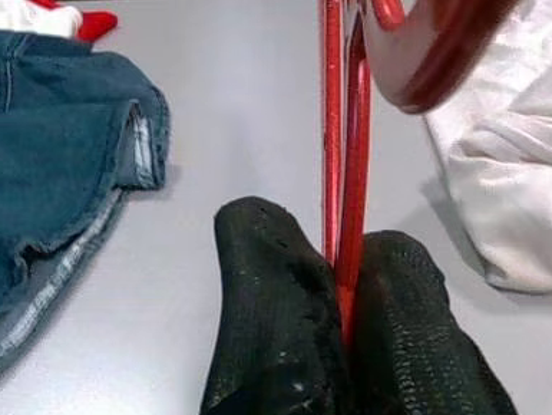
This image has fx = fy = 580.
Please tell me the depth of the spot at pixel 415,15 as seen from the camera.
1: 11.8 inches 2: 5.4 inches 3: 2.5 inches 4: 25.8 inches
3: 2.5 inches
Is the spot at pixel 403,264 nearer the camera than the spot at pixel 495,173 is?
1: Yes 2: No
1: Yes
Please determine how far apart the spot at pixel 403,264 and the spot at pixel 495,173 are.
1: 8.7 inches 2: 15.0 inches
1: 8.7 inches
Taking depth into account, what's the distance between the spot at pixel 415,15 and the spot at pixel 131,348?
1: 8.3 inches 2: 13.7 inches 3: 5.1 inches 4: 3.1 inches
1: 8.3 inches
